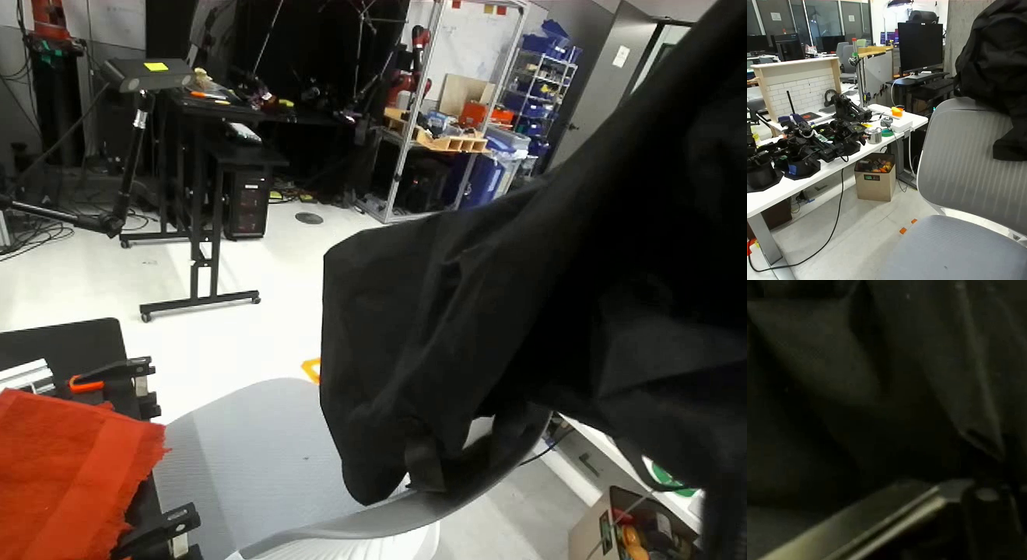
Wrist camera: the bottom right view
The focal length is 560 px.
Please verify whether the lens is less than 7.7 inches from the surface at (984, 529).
yes

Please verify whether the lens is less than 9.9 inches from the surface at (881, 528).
yes

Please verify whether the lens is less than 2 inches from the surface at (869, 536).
no

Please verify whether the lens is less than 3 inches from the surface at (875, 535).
no

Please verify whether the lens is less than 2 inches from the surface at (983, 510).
no

